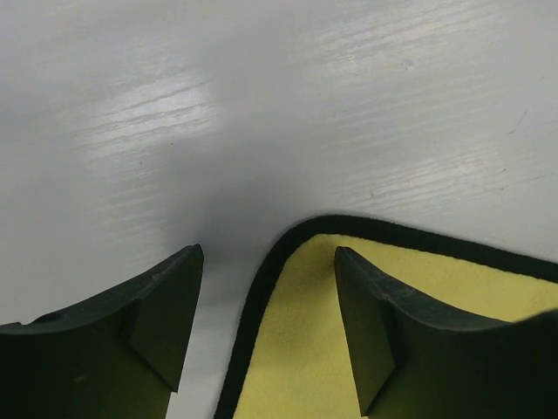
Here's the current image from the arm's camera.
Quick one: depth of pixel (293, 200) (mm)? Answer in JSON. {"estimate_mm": 150}
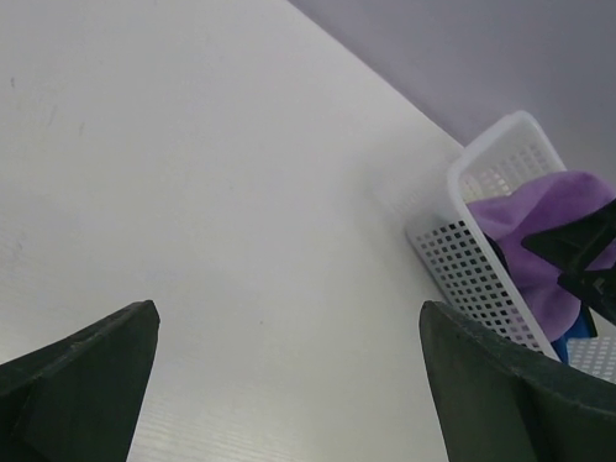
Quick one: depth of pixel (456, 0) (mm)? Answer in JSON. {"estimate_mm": 546}
